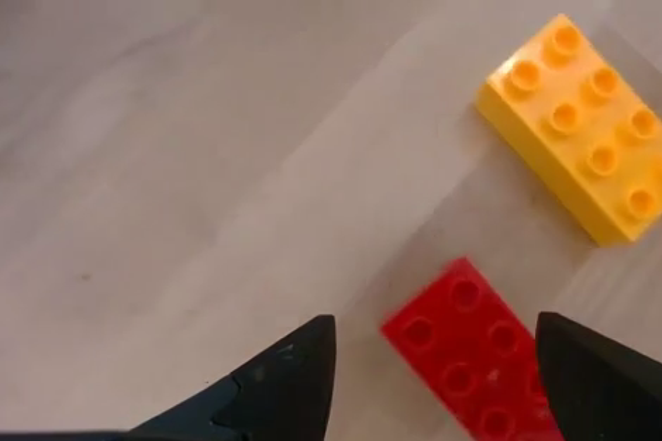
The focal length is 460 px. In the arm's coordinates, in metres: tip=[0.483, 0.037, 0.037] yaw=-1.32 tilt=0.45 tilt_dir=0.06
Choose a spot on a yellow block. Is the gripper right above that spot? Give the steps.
Yellow block: pixel (559, 104)
Where the gripper would land: (424, 333)
Gap right in the image: about 0.038 m
Gap up in the image: about 0.064 m
Image right, in the arm's axes = (cos(yaw), sin(yaw)) = (cos(-1.32), sin(-1.32)) = (0.248, -0.969)
Image up, in the arm's axes = (-sin(yaw), cos(yaw)) = (0.969, 0.248)
Move = gap right * image right + gap up * image up = 0.038 * (0.248, -0.969) + 0.064 * (0.969, 0.248) = (0.071, -0.021) m
Goal = tip + move = (0.483, 0.037) + (0.071, -0.021) = (0.554, 0.016) m
Distance to move = sqrt(0.071^2 + (-0.021)^2) = 0.074 m
Lined up (within 0.02 m)? 0.074 >= 0.02, so no
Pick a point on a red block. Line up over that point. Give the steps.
Red block: pixel (455, 331)
Where the gripper would land: (424, 333)
Gap right in the image: about 0.008 m
Gap up in the image: about 0.001 m
Image right, in the arm's axes = (cos(yaw), sin(yaw)) = (cos(-1.32), sin(-1.32)) = (0.248, -0.969)
Image up, in the arm's axes = (-sin(yaw), cos(yaw)) = (0.969, 0.248)
Move = gap right * image right + gap up * image up = 0.008 * (0.248, -0.969) + 0.001 * (0.969, 0.248) = (0.003, -0.008) m
Goal = tip + move = (0.483, 0.037) + (0.003, -0.008) = (0.486, 0.029) m
Distance to move = sqrt(0.003^2 + (-0.008)^2) = 0.009 m
Lined up to begin with (within 0.02 m)? 0.009 < 0.02, so yes
